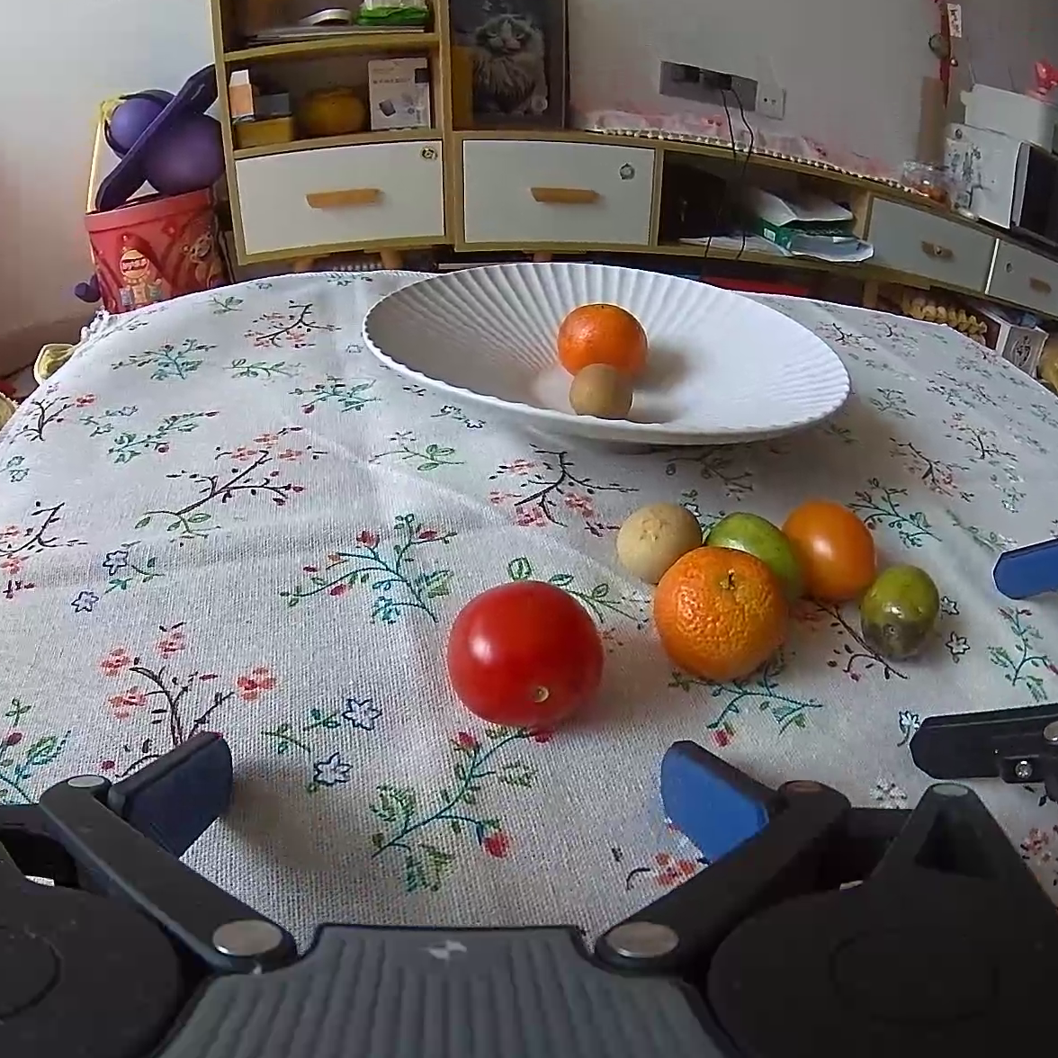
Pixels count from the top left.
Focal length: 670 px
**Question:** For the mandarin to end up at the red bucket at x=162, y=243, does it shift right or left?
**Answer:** left

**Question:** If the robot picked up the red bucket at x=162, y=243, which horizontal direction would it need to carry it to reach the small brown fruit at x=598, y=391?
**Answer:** right

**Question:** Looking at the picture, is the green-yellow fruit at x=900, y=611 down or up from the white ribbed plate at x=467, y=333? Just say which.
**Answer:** down

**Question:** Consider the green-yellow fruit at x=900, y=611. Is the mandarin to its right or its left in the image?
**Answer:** left

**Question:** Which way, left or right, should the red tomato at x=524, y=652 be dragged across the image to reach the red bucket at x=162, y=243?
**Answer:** left

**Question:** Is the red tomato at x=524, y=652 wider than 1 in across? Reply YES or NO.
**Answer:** YES

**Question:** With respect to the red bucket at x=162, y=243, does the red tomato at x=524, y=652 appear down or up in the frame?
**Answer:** down

